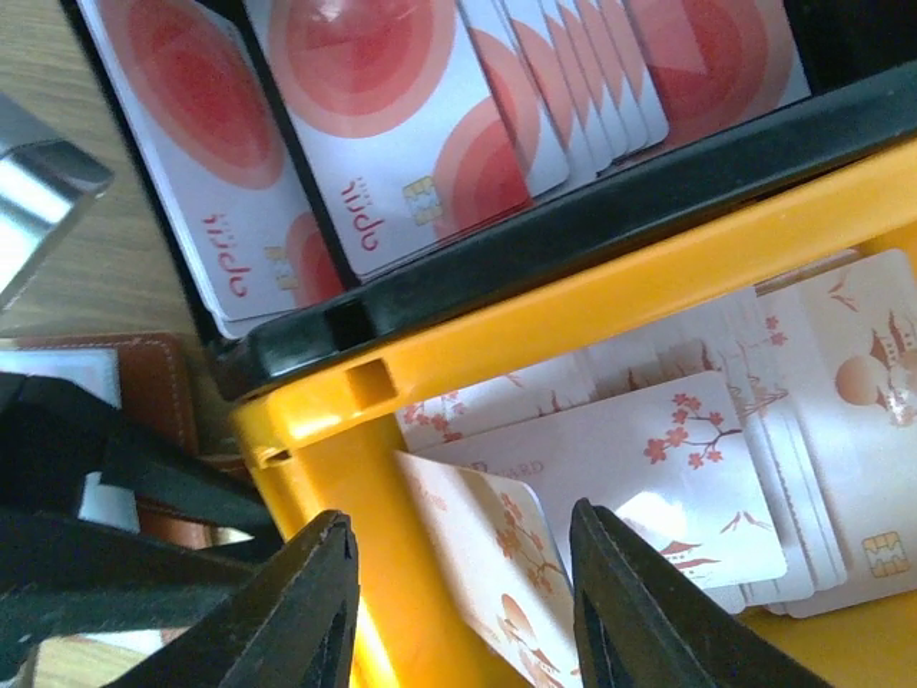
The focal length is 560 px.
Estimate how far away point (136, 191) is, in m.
0.173
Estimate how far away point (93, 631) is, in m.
0.096
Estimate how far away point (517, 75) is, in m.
0.143
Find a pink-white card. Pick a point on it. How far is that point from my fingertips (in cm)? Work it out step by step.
Where the fingertips would meet: pixel (463, 539), depth ≈ 9.6 cm
Pink-white card: pixel (399, 128), depth ≈ 14.7 cm
Ahead = object depth - fingertip depth = 14.7 - 9.6 = 5.1 cm
Right of the fingertips ≈ -1.7 cm
Down from the fingertips ≈ -9.0 cm
Straight-line distance = sqrt(ahead^2 + right^2 + down^2) = sqrt(5.1^2 + (-1.7)^2 + (-9.0)^2) = 10.5 cm
